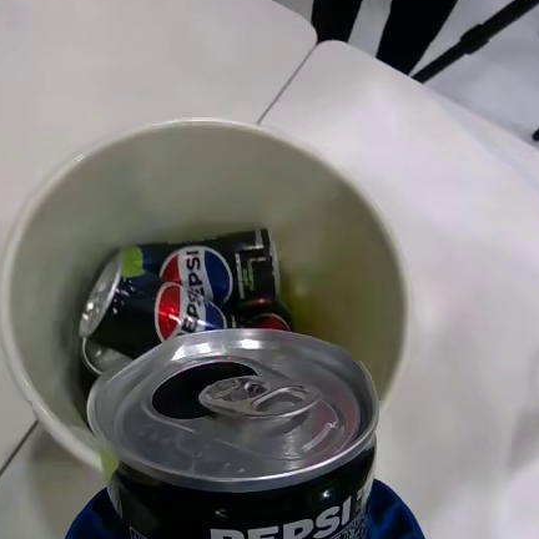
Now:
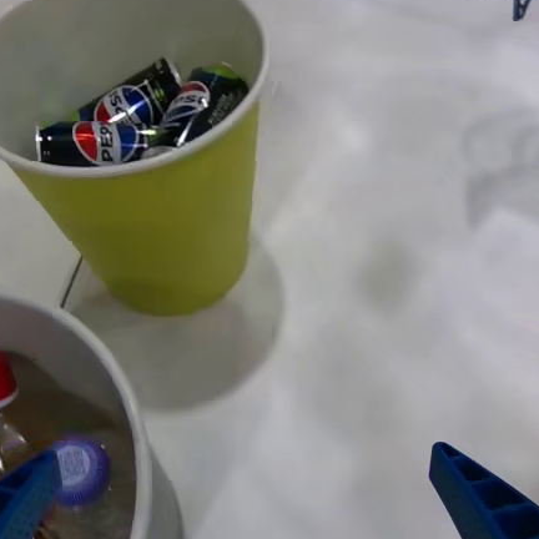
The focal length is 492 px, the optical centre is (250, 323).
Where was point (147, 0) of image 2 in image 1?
[277, 173]
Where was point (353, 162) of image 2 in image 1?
[414, 345]
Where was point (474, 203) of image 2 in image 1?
[519, 445]
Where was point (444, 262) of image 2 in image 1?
[467, 506]
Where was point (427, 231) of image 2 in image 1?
[462, 461]
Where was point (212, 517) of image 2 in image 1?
out of view
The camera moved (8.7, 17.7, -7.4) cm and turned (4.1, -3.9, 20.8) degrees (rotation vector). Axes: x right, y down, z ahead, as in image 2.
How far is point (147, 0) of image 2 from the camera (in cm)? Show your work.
Same point in image 1: (277, 173)
Lens distortion: small
Corrected for the turn = (277, 173) rotated by (-4.1, 3.9, -20.8) degrees = (261, 204)
Disparity in y = 204 - 0 = 204 px
Pixels from centre = 204 - 323 = -119 px
Depth = (focal length · move down - pixels from centre · move ahead) / disparity = (492 · 17.7 - (-119) · (-7.4)) / 204 = (8708.4 - 880.6) / 204 = 7827.8 / 204 = 38.4 cm
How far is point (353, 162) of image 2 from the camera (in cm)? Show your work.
Same point in image 1: (414, 345)
Lens distortion: small
Corrected for the turn = (414, 345) rotated by (-4.1, 3.9, -20.8) degrees = (455, 313)
Disparity in y = 313 - 162 = 151 px
Pixels from centre = 313 - 323 = -10 px
Depth = (focal length · move down - pixels from centre · move ahead) / disparity = (492 · 17.7 - (-10) · (-7.4)) / 151 = (8708.4 - 74) / 151 = 8634.4 / 151 = 57.2 cm
